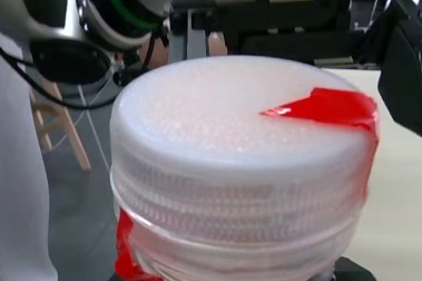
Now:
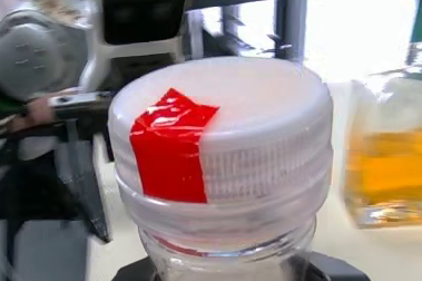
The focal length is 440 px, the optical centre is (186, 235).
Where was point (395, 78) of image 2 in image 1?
out of view
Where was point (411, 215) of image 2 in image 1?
out of view
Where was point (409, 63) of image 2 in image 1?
out of view
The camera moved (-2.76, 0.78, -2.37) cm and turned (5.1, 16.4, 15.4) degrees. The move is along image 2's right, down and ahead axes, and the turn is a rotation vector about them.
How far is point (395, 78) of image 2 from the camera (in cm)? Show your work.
In image 1: out of view, so can't triangulate
Estimated depth ≈ 33.2 cm
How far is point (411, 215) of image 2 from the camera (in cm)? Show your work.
In image 1: out of view, so can't triangulate
Estimated depth ≈ 37.4 cm
